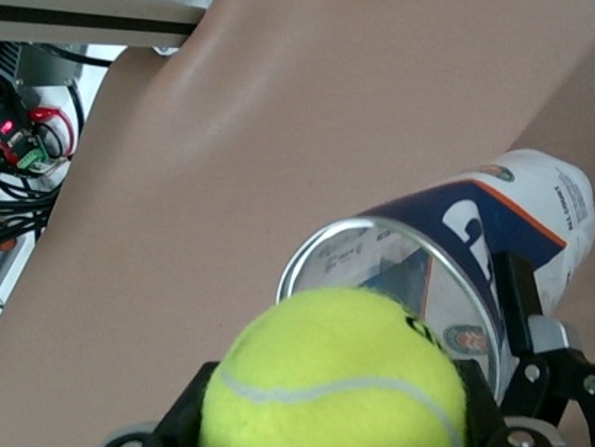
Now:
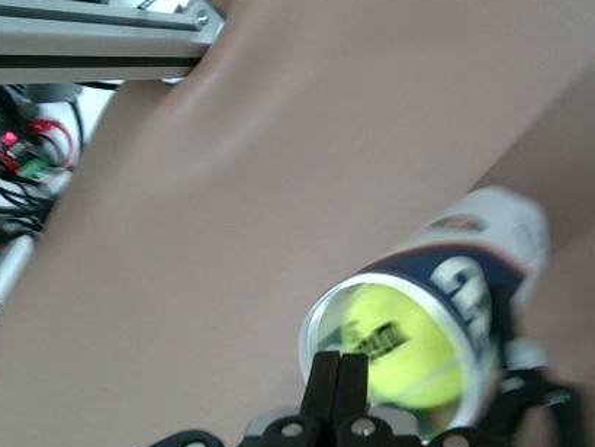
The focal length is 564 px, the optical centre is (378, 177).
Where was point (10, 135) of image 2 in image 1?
[9, 124]
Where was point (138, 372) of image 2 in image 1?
[143, 376]
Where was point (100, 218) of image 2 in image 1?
[100, 208]
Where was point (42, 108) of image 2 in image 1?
[41, 94]
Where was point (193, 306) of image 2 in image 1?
[198, 302]
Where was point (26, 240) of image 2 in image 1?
[33, 236]
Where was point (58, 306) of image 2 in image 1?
[62, 306]
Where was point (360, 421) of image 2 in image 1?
on the gripper
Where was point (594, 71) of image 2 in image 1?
out of view
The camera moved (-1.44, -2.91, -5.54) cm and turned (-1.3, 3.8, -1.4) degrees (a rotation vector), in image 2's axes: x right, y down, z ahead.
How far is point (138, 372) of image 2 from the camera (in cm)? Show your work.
Same point in image 1: (143, 376)
Lens distortion: small
Corrected for the turn = (143, 376) rotated by (1.3, -3.8, 1.4) degrees = (95, 361)
Shift in x = 95 - 138 = -43 px
Pixels from centre = 95 - 378 = -283 px
Depth = (focal length * move right - pixels from centre * move ahead) / shift = (564 * (-1.44) - (-283) * (-5.54)) / (-43) = (-812.16 - 1567.82) / (-43) = -2379.98 / (-43) = 55.3 cm
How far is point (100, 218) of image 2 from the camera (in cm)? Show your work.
Same point in image 1: (100, 208)
Lens distortion: small
Corrected for the turn = (100, 208) rotated by (1.3, -3.8, 1.4) degrees = (52, 189)
Shift in x = 52 - 100 = -48 px
Pixels from centre = 52 - 378 = -326 px
Depth = (focal length * move right - pixels from centre * move ahead) / shift = (564 * (-1.44) - (-326) * (-5.54)) / (-48) = (-812.16 - 1806.04) / (-48) = -2618.2 / (-48) = 54.5 cm
